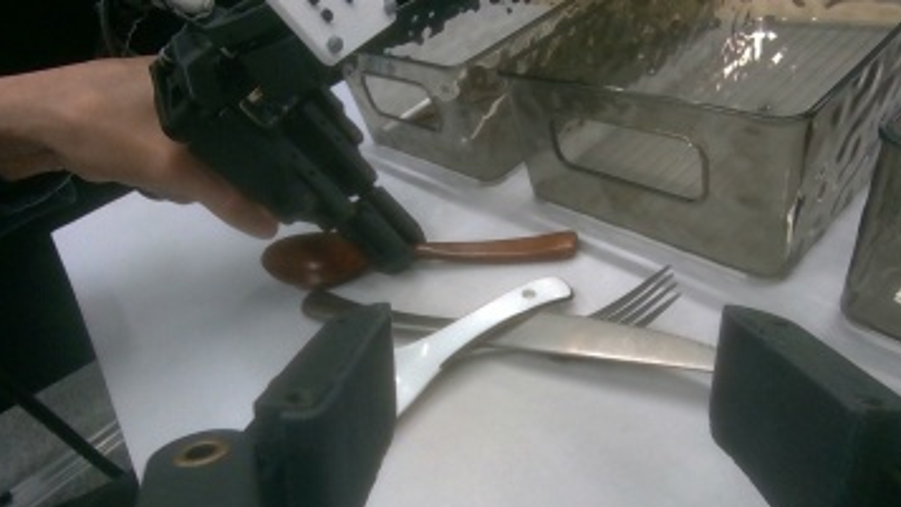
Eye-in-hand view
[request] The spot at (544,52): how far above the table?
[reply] Approx. 0.062 m
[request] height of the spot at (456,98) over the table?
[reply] Approx. 0.058 m
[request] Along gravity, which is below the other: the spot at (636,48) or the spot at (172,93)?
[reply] The spot at (636,48)
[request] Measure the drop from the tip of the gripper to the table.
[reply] Approx. 0.097 m
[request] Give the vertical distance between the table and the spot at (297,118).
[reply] Approx. 0.087 m
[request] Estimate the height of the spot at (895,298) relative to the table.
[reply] Approx. 0.023 m
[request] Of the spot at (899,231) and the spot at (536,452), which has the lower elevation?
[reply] The spot at (536,452)
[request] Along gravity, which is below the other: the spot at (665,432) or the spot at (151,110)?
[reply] The spot at (665,432)
